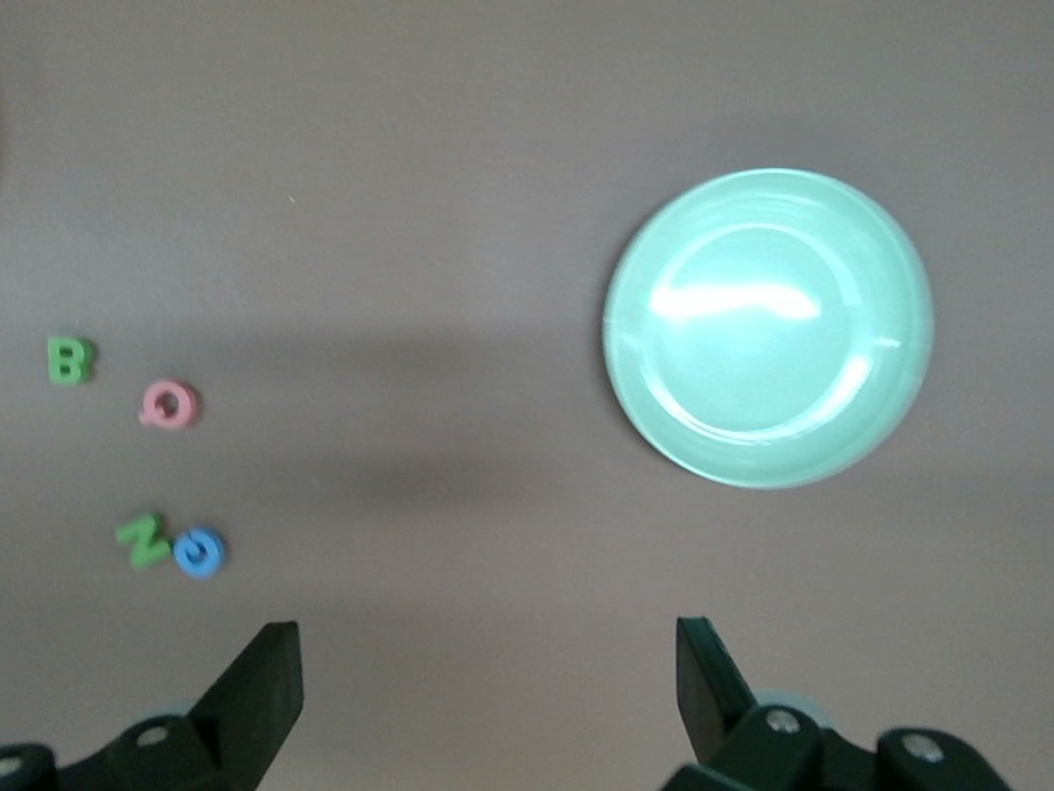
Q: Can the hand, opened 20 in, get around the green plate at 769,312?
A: yes
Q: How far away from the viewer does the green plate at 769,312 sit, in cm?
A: approx. 40.9 cm
